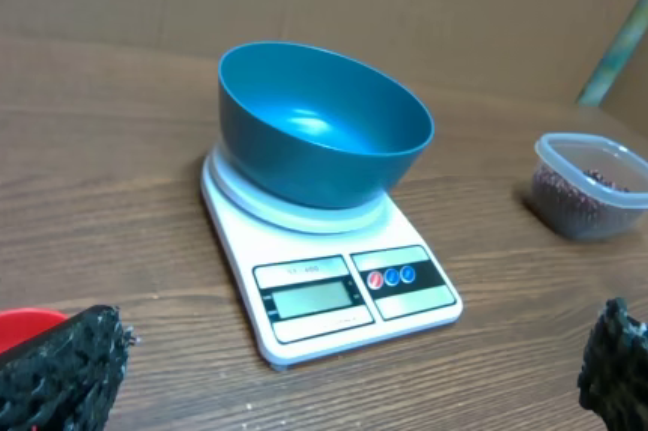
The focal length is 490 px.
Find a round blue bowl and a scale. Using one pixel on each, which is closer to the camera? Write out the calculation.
Round blue bowl: at (327, 125), depth ≈ 44.6 cm
Scale: at (340, 275), depth ≈ 32.8 cm
Depths: 32.8 < 44.6
Closer: scale
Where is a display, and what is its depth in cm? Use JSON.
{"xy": [317, 298], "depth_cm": 30.7}
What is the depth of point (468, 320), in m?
0.36
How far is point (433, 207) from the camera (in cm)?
48.0
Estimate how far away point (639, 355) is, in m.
0.08
